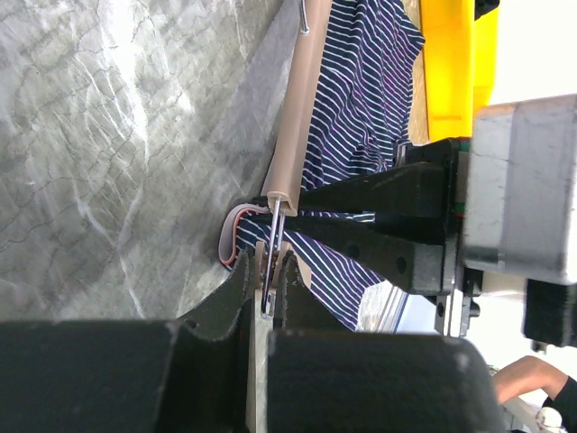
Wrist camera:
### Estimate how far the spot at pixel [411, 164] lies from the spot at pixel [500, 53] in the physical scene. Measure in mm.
roughly 774 millimetres

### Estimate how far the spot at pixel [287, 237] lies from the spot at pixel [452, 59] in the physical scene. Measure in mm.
roughly 369 millimetres

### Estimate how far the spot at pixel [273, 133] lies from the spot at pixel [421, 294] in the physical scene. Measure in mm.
roughly 145 millimetres

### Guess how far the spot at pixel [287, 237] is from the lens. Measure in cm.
roughly 24.2 centimetres

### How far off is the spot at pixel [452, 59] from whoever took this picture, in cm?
roughly 45.1 centimetres

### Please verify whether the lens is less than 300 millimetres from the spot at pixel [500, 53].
no

